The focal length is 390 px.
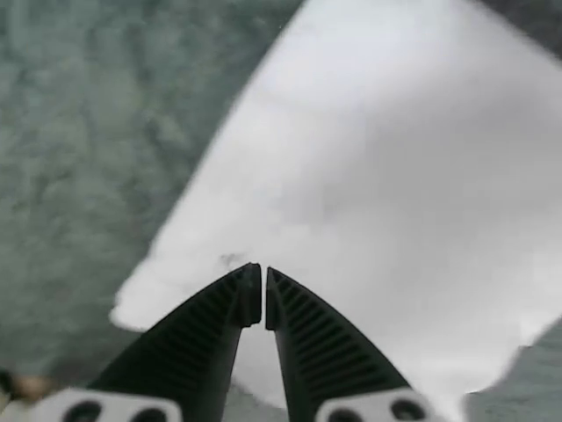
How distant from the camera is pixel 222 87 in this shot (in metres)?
0.173

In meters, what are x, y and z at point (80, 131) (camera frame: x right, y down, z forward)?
(-0.096, -0.037, 0.182)

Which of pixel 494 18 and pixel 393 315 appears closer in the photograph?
pixel 494 18

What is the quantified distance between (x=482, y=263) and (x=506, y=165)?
5.1 cm

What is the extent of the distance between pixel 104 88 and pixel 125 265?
0.301 ft

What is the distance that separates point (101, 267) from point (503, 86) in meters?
0.212

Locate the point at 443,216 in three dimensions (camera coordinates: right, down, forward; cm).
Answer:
(7.4, 0.3, 19.1)

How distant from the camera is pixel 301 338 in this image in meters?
0.099

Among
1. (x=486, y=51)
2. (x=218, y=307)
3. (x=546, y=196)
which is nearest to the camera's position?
(x=218, y=307)

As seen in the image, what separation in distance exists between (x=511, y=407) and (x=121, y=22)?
30.8 cm

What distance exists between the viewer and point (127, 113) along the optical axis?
0.179m

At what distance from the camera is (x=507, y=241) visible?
195 mm

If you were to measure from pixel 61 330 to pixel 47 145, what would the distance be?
112 mm

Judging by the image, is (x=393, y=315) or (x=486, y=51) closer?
(x=486, y=51)

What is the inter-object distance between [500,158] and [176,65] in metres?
0.148

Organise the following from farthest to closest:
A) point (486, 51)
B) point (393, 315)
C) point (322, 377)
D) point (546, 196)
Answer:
point (393, 315), point (546, 196), point (486, 51), point (322, 377)

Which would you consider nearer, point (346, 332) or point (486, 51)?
point (346, 332)

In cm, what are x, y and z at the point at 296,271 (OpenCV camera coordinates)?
(0.3, 3.1, 20.6)

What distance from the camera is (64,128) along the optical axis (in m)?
0.182

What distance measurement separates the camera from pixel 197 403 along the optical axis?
0.078m

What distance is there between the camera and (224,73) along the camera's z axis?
0.561ft

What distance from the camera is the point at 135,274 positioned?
8.40 inches

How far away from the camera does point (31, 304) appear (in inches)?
8.82
